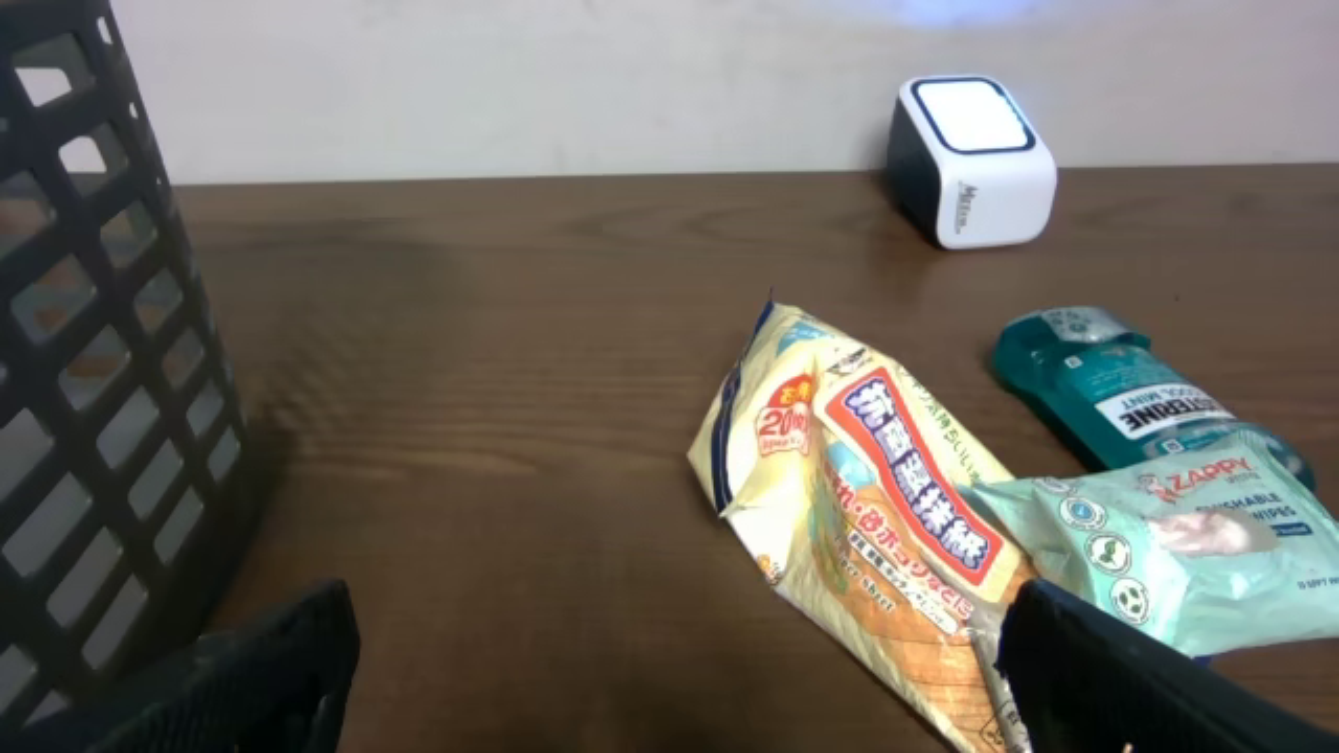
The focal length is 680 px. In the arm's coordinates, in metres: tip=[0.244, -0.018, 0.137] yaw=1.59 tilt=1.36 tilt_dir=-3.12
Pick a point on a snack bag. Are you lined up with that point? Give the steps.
Snack bag: pixel (890, 513)
Where the gripper would land if lowered vertically: below the image
Error right in the image ≈ 0.075 m
Error up in the image ≈ 0.100 m
Image right, in the arm's axes = (cos(yaw), sin(yaw)) = (cos(1.59), sin(1.59)) = (-0.019, 1.000)
Image up, in the arm's axes = (-sin(yaw), cos(yaw)) = (-1.000, -0.019)
Move = error right · image right + error up · image up = 0.075 · (-0.019, 1.000) + 0.100 · (-1.000, -0.019) = (-0.101, 0.073) m
Target = tip + move = (0.244, -0.018) + (-0.101, 0.073) = (0.143, 0.055) m
Length of the move = √((-0.101)² + 0.073²) = 0.125 m
Lined up (within 0.02 m)? 0.125 ≥ 0.02, so no
